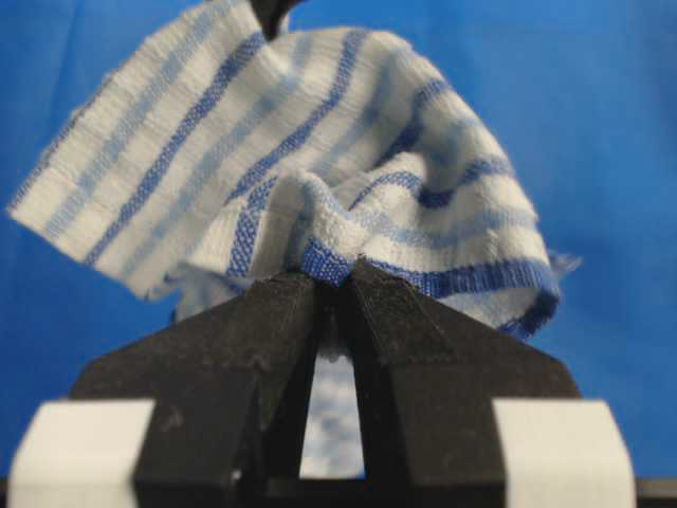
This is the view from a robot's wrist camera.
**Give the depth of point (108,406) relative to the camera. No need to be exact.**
0.09m

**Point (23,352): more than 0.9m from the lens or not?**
no

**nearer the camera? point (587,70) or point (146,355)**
point (146,355)

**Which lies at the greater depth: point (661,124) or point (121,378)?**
point (661,124)

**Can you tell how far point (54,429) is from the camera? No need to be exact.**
0.09m

